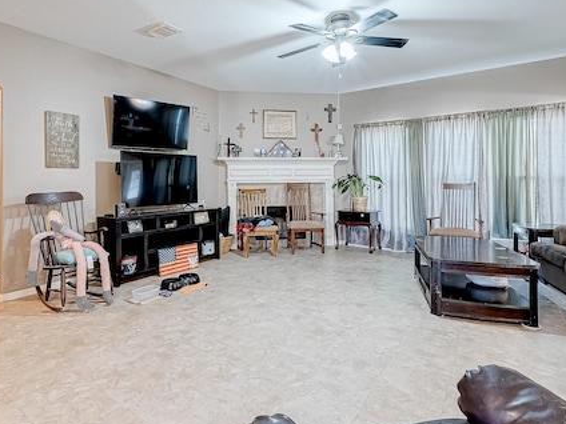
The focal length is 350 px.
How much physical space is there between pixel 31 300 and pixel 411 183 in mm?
5306

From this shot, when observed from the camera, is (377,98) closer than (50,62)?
No

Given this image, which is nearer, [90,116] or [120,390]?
[120,390]

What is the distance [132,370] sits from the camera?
214cm

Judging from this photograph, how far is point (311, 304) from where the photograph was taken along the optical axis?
3.38 metres

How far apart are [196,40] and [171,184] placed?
1.90 metres

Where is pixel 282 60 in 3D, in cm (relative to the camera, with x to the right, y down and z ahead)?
(-3, -193, 434)

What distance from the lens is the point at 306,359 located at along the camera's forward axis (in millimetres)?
2396

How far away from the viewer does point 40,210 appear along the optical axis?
3.38 m

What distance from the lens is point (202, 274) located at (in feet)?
14.2

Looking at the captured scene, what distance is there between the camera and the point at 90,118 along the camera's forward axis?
3753mm

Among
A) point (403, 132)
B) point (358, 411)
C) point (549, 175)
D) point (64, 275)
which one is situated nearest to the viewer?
point (358, 411)

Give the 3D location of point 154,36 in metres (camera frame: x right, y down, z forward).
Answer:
(-1.34, -1.82, 3.36)

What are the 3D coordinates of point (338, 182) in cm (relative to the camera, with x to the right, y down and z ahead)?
(89, -53, 612)

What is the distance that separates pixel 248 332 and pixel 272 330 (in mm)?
191

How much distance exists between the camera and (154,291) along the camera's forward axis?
11.5 ft

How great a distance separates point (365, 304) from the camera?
3435 millimetres

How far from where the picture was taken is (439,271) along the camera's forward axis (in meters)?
3.19

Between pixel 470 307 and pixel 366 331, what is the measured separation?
3.11 feet

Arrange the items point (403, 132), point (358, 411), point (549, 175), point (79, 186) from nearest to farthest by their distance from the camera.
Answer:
point (358, 411), point (79, 186), point (549, 175), point (403, 132)

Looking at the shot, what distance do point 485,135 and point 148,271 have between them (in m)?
4.90

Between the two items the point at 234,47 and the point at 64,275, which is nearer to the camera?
the point at 64,275

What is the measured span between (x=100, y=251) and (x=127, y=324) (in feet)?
2.66
